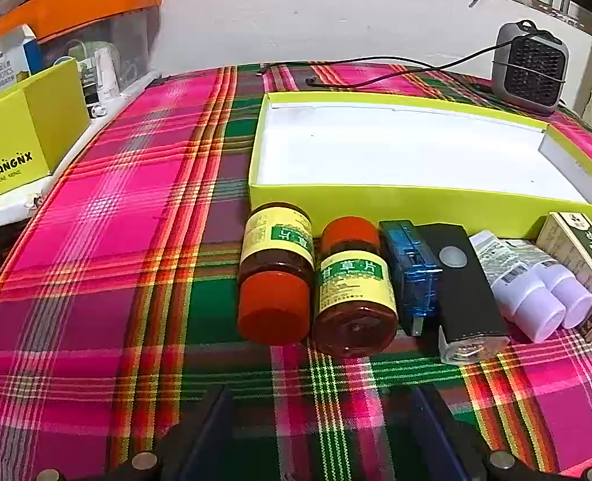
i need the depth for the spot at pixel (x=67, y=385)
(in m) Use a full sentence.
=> The distance from the camera to the spot at pixel (x=67, y=385) is 0.124 meters.
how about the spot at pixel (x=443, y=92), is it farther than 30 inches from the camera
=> No
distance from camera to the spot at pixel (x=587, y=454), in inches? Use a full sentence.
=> The estimated depth of the spot at pixel (x=587, y=454) from the camera is 3.4 inches.
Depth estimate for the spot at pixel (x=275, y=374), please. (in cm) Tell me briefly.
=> The depth of the spot at pixel (x=275, y=374) is 13.1 centimeters.
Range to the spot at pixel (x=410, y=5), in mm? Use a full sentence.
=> Relative to the camera, the spot at pixel (x=410, y=5) sits at a depth of 587 millimeters.
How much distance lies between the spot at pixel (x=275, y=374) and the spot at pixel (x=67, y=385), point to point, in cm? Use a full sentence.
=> The estimated distance from the spot at pixel (x=67, y=385) to the spot at pixel (x=275, y=374) is 9.7 centimeters.
